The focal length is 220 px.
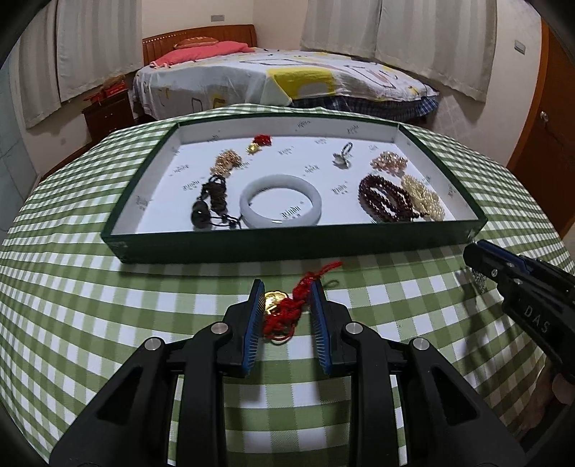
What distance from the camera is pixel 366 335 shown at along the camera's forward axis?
71mm

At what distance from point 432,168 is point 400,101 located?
2.974 ft

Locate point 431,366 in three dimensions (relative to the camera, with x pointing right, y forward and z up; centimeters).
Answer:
(4.6, 5.1, -4.3)

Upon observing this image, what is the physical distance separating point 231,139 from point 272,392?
296 mm

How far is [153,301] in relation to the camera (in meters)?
0.129

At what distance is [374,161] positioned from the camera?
249 millimetres

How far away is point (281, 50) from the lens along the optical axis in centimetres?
177.0

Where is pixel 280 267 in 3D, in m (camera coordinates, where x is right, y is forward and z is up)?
(-0.006, 0.155, -0.025)

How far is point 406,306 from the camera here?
13.4 cm

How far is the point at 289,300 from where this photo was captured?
127mm

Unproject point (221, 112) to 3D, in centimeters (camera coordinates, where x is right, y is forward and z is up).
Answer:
(-13.0, 37.4, 23.4)

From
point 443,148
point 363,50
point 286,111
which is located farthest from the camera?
point 363,50

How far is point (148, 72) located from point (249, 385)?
2.047 metres

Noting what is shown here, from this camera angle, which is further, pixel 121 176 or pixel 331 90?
pixel 331 90

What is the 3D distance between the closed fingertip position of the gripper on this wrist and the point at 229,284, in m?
0.041

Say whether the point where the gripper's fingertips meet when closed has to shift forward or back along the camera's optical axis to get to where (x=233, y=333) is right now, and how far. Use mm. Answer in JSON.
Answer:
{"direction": "back", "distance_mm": 55}

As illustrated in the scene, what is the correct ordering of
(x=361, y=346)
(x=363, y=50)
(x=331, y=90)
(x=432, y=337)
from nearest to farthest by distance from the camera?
(x=361, y=346) → (x=432, y=337) → (x=331, y=90) → (x=363, y=50)

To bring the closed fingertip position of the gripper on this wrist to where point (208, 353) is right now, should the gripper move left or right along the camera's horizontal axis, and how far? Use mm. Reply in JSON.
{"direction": "left", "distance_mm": 26}

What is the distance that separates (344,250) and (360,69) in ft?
3.535

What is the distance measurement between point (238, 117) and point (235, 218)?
173 mm

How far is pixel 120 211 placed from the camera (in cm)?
14.6

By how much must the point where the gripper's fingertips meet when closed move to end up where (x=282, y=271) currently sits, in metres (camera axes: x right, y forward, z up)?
(-0.004, 0.022, 0.008)

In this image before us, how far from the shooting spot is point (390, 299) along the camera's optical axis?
0.139 metres

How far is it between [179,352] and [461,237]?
230 mm

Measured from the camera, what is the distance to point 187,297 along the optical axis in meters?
0.134

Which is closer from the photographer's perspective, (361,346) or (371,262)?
(361,346)

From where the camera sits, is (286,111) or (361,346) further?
(286,111)
